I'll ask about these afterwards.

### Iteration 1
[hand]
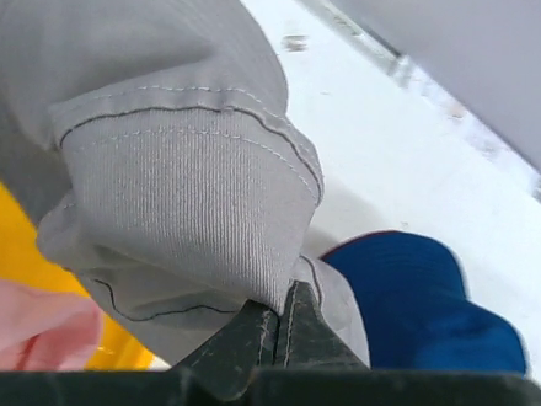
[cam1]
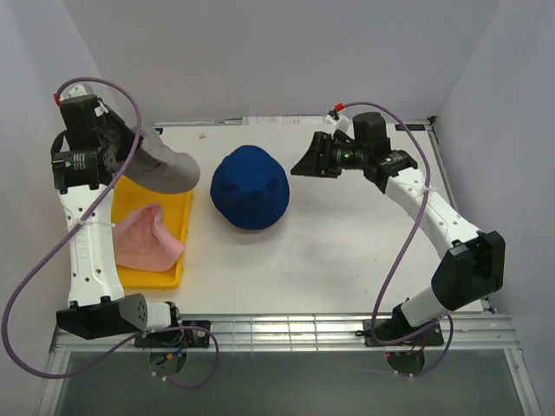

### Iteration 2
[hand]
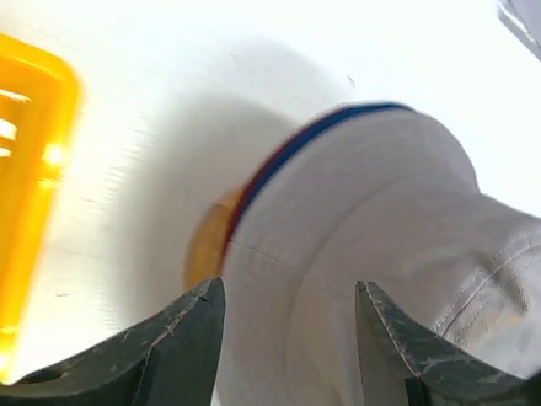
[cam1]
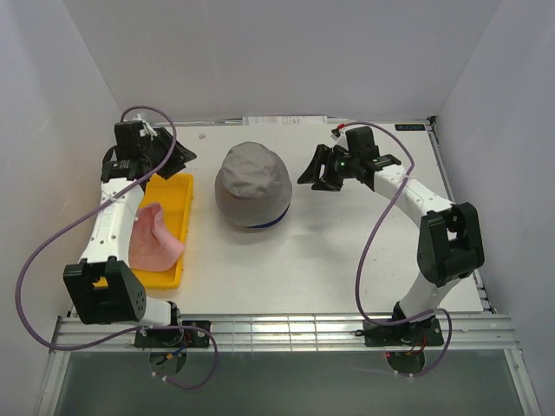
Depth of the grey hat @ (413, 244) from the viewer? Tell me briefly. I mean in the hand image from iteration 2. About 22.7 cm from the camera.
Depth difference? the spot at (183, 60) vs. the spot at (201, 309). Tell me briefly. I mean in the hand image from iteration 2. 24.8 cm behind.
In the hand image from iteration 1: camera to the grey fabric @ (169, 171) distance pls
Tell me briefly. Roughly 12.8 cm.
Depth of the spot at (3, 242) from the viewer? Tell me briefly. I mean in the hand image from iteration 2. Around 27.4 cm.
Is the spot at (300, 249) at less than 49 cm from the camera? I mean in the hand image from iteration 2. yes
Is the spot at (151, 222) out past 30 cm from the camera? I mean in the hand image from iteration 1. no
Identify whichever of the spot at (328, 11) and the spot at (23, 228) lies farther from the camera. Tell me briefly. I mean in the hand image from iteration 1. Looks like the spot at (328, 11).
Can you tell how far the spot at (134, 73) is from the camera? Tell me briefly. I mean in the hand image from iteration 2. The depth is 34.9 cm.
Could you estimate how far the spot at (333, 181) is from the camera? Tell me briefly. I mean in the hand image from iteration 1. 59.3 cm or so.
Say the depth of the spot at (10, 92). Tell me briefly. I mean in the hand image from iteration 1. Looks like 16.3 cm.
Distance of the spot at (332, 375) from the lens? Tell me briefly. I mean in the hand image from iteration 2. It's 23.3 cm away.
